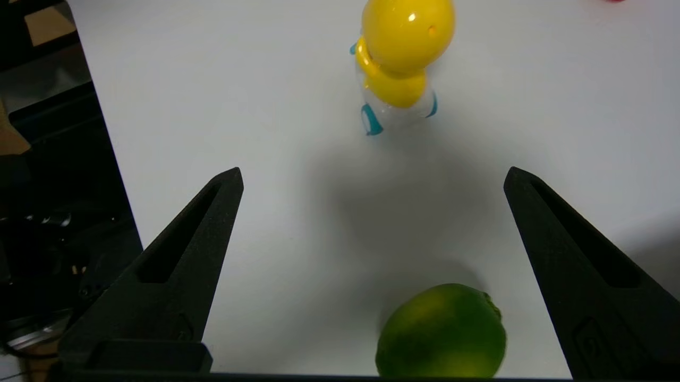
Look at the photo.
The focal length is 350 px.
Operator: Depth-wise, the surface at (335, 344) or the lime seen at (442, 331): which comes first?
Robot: It's the lime seen at (442, 331).
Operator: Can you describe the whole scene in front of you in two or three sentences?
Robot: I'm looking at a white surface with a green fruit near the bottom and a shiny yellow, white and blue toy-like object near the top. My two dark gripper fingers reach in from the left and right, and a bit of something red shows at the top right edge. Beyond the left edge of the surface is a dark, cluttered area.
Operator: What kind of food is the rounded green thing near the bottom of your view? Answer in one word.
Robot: Fruit
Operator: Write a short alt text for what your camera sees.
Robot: Green fruit and yellow toy-like figure on white table
